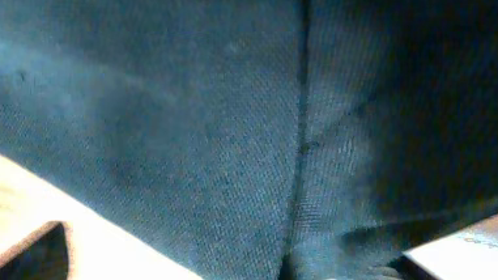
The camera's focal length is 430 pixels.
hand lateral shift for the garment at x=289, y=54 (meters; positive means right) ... 0.016
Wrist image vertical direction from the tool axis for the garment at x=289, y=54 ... up
